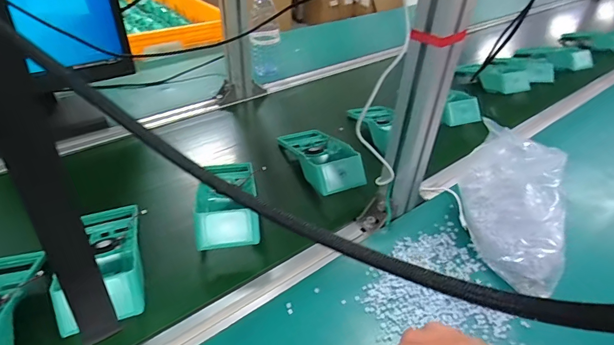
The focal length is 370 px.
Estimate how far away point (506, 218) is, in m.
0.428
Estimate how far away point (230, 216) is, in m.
0.505
